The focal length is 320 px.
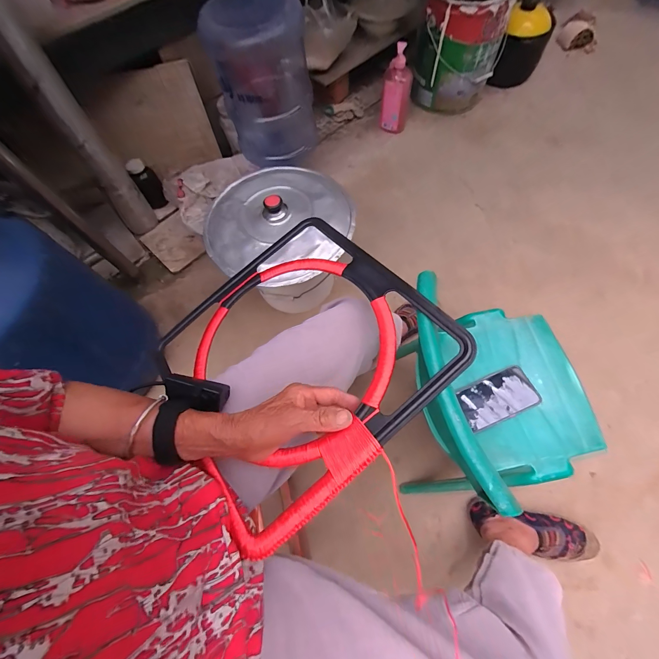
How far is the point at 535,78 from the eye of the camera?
1.32 meters

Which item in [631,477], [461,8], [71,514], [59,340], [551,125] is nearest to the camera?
[71,514]

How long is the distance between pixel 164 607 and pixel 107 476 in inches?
4.12

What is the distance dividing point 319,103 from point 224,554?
56.79 inches

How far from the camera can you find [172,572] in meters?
0.26

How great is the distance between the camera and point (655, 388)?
0.82 meters

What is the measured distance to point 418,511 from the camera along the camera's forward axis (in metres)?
0.74

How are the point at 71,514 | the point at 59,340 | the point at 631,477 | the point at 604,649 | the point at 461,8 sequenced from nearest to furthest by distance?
the point at 71,514 → the point at 59,340 → the point at 604,649 → the point at 631,477 → the point at 461,8

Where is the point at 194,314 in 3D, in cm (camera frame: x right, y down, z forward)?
(-20.9, -2.4, 49.0)

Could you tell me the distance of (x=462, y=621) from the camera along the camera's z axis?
0.37m

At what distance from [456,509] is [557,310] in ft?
2.14

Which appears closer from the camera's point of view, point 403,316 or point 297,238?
point 297,238

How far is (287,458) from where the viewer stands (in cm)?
34.2

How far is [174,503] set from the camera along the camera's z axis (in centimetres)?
31.4

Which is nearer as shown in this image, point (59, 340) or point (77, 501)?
point (77, 501)

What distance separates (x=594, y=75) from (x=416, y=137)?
2.748 feet

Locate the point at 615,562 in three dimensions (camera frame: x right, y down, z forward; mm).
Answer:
(626, 511, 690)

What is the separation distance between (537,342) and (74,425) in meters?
0.70

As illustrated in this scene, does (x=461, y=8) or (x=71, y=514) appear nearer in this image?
(x=71, y=514)

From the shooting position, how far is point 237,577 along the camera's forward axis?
295mm

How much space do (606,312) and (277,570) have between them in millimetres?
1084

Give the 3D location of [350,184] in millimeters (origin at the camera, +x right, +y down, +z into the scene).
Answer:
(73, -513, 1112)

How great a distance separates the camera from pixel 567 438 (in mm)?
533
